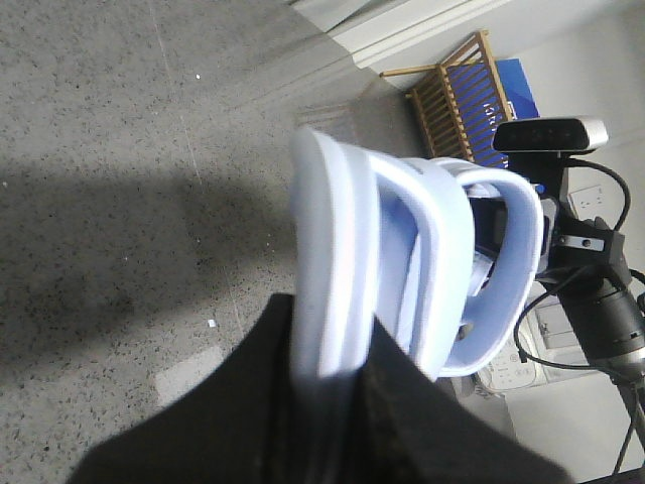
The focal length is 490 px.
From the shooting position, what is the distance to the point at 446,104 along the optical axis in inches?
55.76

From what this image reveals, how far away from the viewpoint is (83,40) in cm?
37.0

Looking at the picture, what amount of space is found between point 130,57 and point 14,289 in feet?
0.739

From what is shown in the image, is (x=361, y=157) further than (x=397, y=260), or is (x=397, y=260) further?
(x=397, y=260)

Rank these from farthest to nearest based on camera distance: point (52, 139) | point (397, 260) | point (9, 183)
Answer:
point (52, 139) → point (9, 183) → point (397, 260)

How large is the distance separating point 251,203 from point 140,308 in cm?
20.0

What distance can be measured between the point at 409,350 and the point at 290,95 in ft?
1.954

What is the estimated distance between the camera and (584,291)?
16.97 inches

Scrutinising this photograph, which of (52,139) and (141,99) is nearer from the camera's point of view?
(52,139)

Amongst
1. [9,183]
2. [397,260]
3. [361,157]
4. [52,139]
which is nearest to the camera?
[361,157]

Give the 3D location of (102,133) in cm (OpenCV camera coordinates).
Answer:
(-15.9, -6.2, 35.9)

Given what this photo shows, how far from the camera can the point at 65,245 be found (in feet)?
0.992

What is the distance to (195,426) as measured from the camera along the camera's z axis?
0.061m

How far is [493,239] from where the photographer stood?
291mm

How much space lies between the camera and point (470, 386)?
1196 mm

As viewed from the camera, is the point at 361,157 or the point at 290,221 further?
the point at 290,221

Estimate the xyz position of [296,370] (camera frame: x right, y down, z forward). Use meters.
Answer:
(-0.005, 0.028, 0.091)

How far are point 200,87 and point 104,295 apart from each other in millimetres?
256

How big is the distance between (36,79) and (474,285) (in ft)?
1.014

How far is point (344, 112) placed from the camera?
91.8cm

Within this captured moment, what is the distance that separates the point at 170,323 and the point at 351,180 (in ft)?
0.974

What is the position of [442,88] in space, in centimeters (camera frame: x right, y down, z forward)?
(33.7, -37.1, 139.9)

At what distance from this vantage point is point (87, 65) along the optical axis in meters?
0.367
